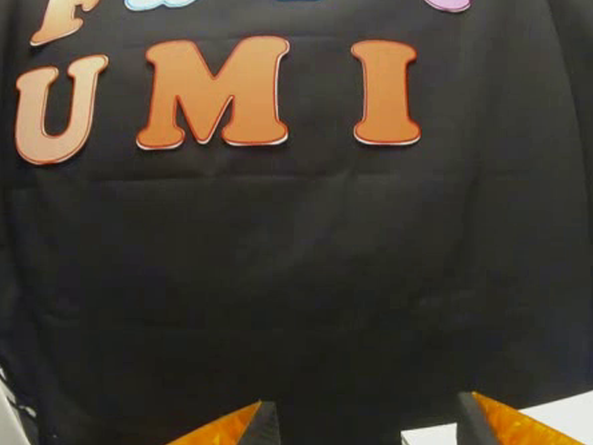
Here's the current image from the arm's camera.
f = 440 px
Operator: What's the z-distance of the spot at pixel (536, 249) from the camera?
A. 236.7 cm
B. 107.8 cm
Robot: B
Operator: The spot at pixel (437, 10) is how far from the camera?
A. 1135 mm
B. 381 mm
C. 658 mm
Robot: A
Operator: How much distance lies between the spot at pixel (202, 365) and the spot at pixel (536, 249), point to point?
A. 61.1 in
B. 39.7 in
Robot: B
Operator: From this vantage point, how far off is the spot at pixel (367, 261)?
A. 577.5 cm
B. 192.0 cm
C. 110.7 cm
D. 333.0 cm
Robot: C
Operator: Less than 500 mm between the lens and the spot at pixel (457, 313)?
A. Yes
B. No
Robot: B
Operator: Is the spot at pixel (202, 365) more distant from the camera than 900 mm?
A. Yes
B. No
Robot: A
